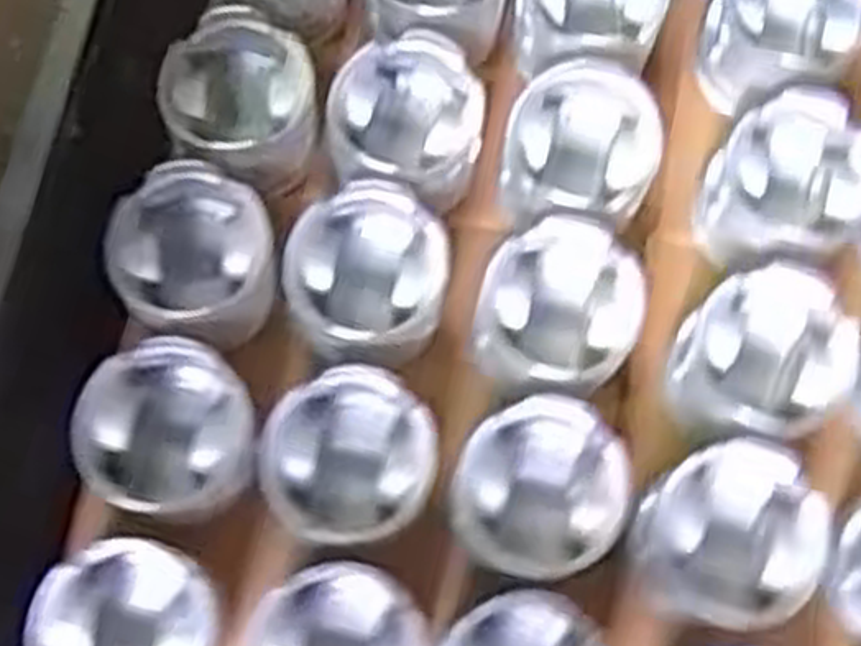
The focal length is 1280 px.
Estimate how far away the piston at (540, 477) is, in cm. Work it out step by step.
Edges: (540, 394), (540, 583)
True span ≈ 10.5 cm
Span in pixels = 583 - 394 = 189 px
Distance from the camera = focal length · true span / span in pixels = 1280 · 10.5 / 189 = 71.1 cm
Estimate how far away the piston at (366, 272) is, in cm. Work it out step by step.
Edges: (362, 181), (362, 362)
True span ≈ 10.5 cm
Span in pixels = 362 - 181 = 181 px
Distance from the camera = focal length · true span / span in pixels = 1280 · 10.5 / 181 = 74.3 cm
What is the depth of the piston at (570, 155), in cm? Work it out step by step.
Edges: (590, 58), (591, 219)
True span ≈ 9.7 cm
Span in pixels = √((591 - 590)² + (219 - 58)²) = 161 px
Distance from the camera = focal length · true span / span in pixels = 1280 · 9.7 / 161 = 77.1 cm
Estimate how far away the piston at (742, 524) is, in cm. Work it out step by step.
Edges: (630, 532), (831, 532)
True span ≈ 11.0 cm
Span in pixels = 831 - 630 = 201 px
Distance from the camera = focal length · true span / span in pixels = 1280 · 11.0 / 201 = 70.0 cm
